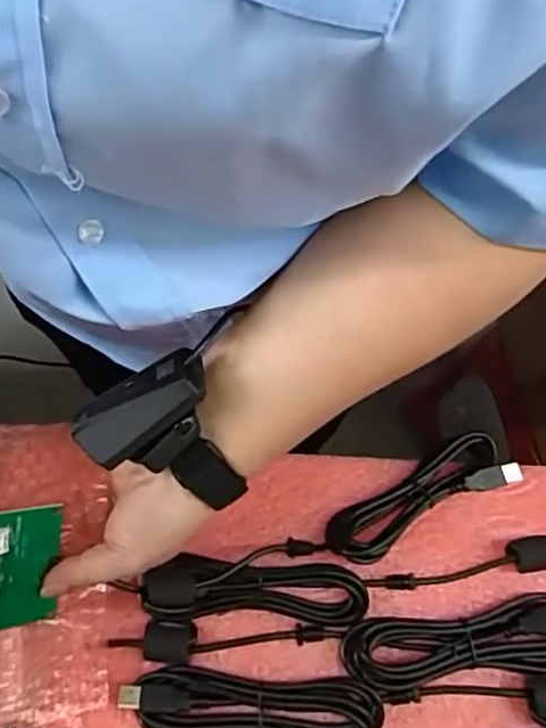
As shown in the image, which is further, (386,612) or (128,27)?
(386,612)

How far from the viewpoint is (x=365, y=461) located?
1.613ft

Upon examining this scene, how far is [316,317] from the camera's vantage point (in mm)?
311

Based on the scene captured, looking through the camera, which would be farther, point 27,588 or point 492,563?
point 492,563

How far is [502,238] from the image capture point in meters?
0.28

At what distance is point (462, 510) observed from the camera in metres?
0.47

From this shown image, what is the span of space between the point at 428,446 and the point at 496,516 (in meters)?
0.72

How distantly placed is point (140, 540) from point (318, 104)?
0.852 feet

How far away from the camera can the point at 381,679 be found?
412 mm

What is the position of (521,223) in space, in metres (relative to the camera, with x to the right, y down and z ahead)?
(0.102, -0.059, 0.266)

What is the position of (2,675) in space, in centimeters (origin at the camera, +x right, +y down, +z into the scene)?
(-15.7, 17.8, 37.4)

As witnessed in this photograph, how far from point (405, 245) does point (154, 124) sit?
0.16 metres

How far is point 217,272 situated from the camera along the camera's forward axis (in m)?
0.30

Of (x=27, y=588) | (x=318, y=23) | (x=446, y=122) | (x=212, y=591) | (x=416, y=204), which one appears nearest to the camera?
(x=318, y=23)

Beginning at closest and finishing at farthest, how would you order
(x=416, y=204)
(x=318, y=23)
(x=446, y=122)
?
(x=318, y=23)
(x=446, y=122)
(x=416, y=204)

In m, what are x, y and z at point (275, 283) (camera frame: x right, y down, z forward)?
(0.001, -0.043, 0.330)

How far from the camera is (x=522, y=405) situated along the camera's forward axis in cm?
82.9

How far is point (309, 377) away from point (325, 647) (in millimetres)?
216

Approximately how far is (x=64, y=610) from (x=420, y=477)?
254 millimetres

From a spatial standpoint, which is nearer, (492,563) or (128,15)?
(128,15)

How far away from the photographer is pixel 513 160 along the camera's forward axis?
24.9 cm

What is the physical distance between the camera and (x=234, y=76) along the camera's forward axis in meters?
0.15

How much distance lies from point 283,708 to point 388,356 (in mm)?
240
